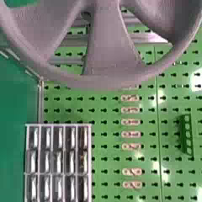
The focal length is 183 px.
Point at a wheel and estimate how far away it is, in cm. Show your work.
Position in the image: (108, 82)
Edge pixels: (10, 44), (189, 44)
Apparent size = 189 - 10 = 179 px
True size ≈ 22.3 cm
Depth = focal length × true size / apparent size = 183 × 22.3 / 179 = 22.8 cm
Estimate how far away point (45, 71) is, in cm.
21.9
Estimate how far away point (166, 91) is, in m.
0.764
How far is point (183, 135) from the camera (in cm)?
72.6
